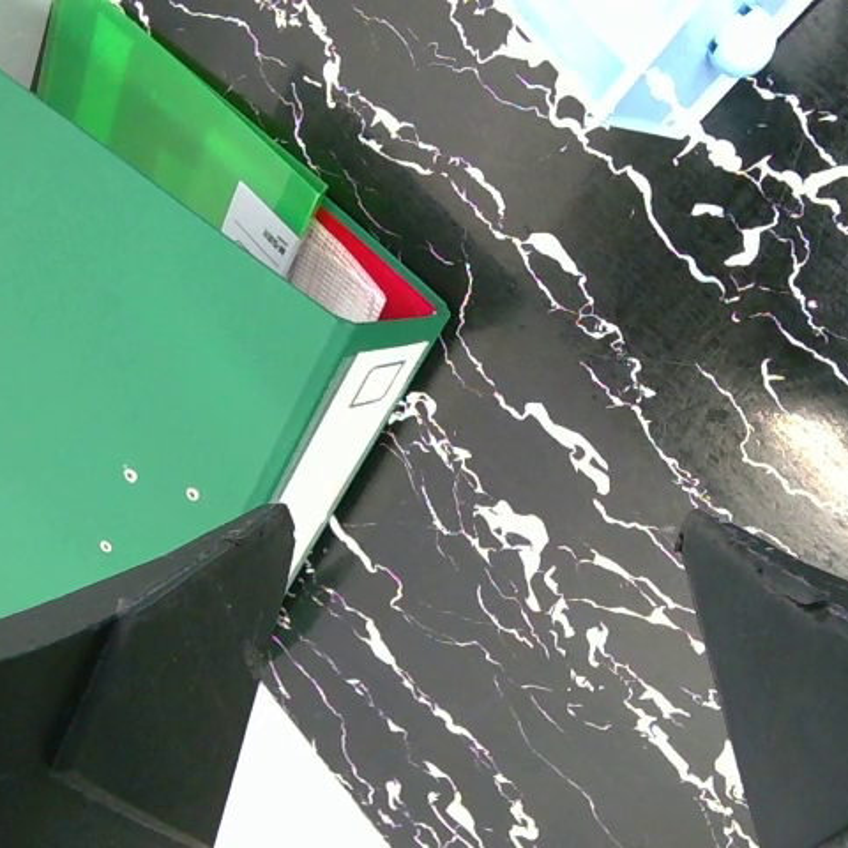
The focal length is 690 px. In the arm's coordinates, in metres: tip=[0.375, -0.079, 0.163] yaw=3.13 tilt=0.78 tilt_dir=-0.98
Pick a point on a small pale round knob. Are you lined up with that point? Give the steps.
Small pale round knob: at (742, 48)
Where the gripper would land if lowered vertically: (673, 399)
Error right in the image ≈ 0.026 m
Error up in the image ≈ 0.115 m
Image right, in the arm's axes = (cos(yaw), sin(yaw)) = (cos(3.13), sin(3.13)) = (-1.000, 0.012)
Image up, in the arm's axes = (-sin(yaw), cos(yaw)) = (-0.012, -1.000)
Move = error right × image right + error up × image up = 0.026 × (-1.000, 0.012) + 0.115 × (-0.012, -1.000) = (-0.027, -0.115) m
Target = tip + move = (0.375, -0.079) + (-0.027, -0.115) = (0.348, -0.194) m
Distance to move = √((-0.027)² + (-0.115)²) = 0.118 m
Lined up (within 0.02 m)? 0.118 ≥ 0.02, so no
